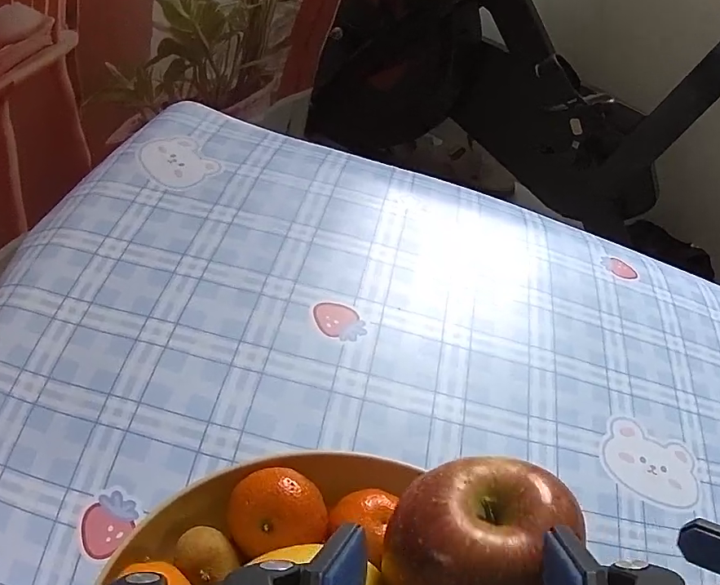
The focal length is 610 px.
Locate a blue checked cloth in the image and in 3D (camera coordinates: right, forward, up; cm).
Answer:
(382, 290), at (1.2, 34.8, 0.1)

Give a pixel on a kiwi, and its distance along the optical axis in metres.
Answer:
(203, 556), 0.196 metres

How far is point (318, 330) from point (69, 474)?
0.478 feet

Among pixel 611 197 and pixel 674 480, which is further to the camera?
pixel 611 197

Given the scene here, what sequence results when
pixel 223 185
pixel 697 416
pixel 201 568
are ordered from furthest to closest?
pixel 223 185 > pixel 697 416 > pixel 201 568

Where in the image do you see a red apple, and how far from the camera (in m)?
(483, 542), 0.142 m

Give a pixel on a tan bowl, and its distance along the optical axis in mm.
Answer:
(163, 518), 204 mm

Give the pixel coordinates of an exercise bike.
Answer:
(545, 45)

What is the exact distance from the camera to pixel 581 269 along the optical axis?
15.93 inches

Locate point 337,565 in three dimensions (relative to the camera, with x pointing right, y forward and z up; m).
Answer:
(-0.005, 0.107, -0.051)

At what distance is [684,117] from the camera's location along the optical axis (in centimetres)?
84.5

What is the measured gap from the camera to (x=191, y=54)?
2.664 ft

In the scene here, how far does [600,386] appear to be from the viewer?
0.328m

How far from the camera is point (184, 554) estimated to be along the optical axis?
0.197 metres

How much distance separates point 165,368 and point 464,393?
0.152m

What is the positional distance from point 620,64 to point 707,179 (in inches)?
12.21

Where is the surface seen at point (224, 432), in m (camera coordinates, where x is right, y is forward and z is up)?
(-0.062, 0.266, -0.061)

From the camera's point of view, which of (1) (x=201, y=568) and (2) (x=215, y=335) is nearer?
(1) (x=201, y=568)

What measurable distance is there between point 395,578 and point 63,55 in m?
0.714

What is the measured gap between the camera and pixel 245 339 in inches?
12.06

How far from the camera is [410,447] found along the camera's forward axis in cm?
27.8

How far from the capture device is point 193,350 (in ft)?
0.966
